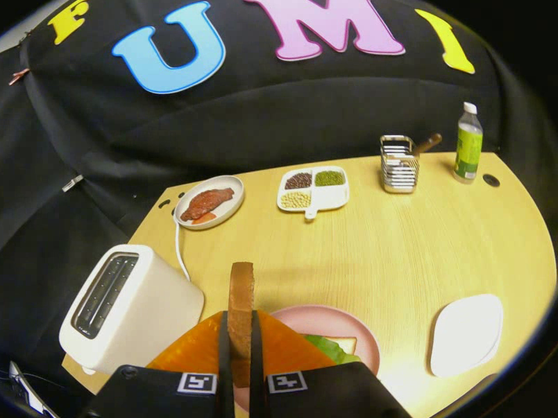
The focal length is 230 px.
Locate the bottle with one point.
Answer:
[468,142]

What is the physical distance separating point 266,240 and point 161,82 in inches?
22.29

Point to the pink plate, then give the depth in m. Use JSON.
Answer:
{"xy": [341, 324], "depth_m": 0.253}

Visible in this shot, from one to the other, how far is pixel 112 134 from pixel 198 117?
1.128 ft

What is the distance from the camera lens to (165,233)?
51.4cm

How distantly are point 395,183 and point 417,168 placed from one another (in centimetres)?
6.3

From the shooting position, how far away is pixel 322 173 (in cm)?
53.3

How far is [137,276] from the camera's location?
0.193 meters

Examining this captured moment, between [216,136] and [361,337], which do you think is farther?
[216,136]

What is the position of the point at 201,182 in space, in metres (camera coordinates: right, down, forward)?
(-0.215, -0.088, 0.610)

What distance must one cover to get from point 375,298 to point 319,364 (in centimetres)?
24.5

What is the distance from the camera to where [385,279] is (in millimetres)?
298

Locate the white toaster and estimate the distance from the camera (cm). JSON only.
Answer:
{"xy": [129, 307], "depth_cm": 16.7}

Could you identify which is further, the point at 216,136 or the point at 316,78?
the point at 216,136

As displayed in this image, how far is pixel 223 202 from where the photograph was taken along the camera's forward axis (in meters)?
0.544

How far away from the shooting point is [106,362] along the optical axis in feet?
0.371

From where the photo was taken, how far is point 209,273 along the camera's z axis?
38.2 centimetres

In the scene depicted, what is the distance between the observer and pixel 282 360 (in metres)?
0.079

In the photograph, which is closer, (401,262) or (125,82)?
(401,262)

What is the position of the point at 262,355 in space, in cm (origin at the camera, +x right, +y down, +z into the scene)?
(-0.4, 7.6, 8.3)
